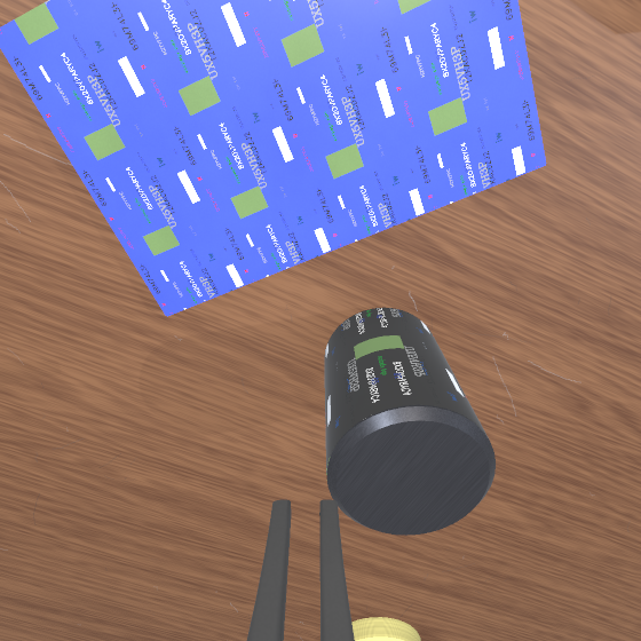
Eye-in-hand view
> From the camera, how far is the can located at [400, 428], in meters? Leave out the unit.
0.170
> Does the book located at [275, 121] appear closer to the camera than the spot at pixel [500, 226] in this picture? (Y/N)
Y
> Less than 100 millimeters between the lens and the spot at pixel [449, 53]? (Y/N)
N
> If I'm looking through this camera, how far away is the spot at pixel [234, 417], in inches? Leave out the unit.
11.9
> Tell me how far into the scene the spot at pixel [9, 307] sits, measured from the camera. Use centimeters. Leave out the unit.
26.7
